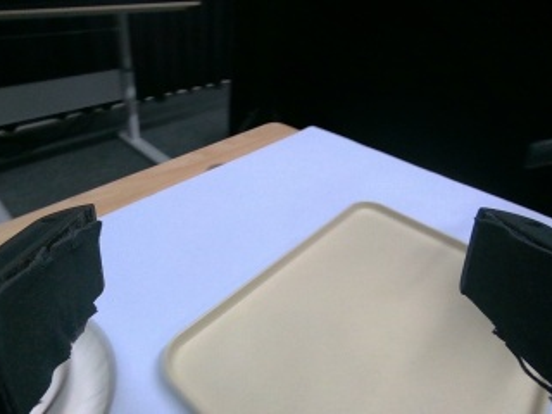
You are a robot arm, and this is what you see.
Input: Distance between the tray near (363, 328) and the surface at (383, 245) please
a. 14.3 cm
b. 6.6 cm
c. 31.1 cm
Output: a
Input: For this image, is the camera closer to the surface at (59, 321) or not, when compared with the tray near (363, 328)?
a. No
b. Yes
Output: b
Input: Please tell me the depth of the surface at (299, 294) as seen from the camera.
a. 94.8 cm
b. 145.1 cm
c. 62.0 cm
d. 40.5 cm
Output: d
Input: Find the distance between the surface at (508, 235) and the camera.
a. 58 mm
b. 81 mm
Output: b
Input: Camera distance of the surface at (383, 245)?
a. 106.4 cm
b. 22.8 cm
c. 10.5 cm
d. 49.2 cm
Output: d
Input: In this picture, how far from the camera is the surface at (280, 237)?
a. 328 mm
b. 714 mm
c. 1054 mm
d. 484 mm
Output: d
